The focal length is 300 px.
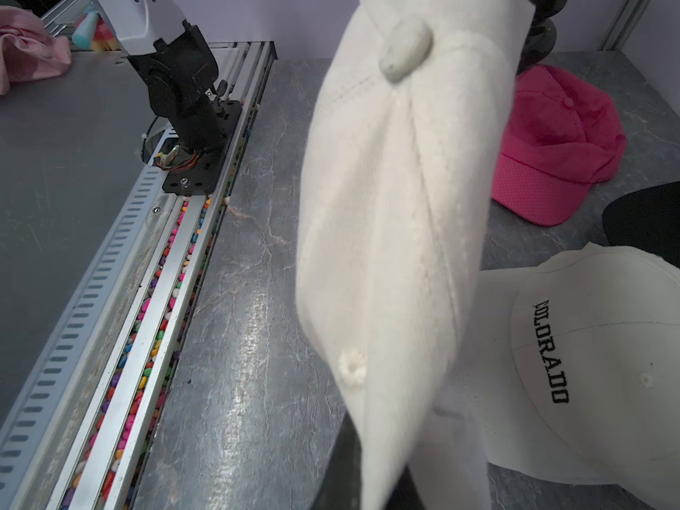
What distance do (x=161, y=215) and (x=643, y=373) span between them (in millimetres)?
513

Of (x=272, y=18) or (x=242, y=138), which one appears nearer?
(x=242, y=138)

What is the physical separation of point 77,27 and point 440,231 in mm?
1000

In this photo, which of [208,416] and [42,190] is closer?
[208,416]

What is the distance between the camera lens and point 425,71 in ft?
0.24

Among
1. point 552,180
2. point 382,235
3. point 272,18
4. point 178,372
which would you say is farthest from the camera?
point 272,18

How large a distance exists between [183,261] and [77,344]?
0.13 m

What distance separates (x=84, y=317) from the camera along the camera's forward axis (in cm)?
36.5

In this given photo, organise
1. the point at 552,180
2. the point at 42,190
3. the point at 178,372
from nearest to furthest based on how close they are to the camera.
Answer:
the point at 178,372
the point at 552,180
the point at 42,190

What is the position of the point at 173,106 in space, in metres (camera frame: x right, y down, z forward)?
(-0.208, -0.175, 0.398)

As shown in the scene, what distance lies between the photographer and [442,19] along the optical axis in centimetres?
7.5

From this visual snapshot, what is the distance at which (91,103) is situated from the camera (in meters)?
0.58

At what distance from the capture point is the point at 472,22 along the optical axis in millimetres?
72

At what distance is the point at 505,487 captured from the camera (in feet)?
0.80

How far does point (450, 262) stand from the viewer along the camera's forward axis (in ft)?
0.20

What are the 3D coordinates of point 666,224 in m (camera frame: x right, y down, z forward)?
(0.363, -0.031, 0.309)

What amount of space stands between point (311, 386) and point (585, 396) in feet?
0.73

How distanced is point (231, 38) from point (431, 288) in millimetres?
801

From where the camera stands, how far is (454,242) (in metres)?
0.06

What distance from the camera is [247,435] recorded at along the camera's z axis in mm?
287

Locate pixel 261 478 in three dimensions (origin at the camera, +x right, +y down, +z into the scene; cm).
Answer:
(-6.5, 17.7, 26.9)

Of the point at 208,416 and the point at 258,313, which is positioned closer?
the point at 208,416

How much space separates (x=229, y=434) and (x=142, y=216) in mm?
298
